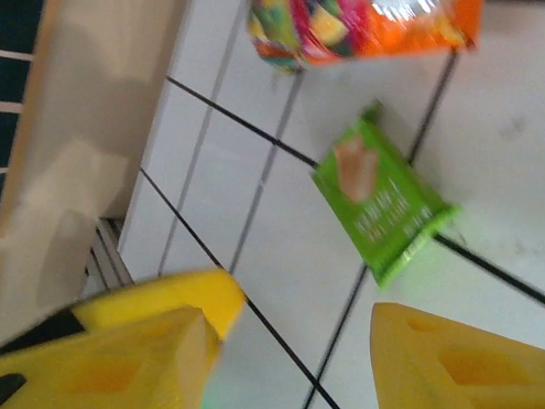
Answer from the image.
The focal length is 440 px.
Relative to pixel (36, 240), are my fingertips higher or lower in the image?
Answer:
lower
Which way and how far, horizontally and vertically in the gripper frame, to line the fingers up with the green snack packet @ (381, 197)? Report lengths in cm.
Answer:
right by 4.3 / down by 2.4
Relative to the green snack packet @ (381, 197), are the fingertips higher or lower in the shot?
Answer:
lower
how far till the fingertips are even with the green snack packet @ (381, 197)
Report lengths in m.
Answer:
0.096
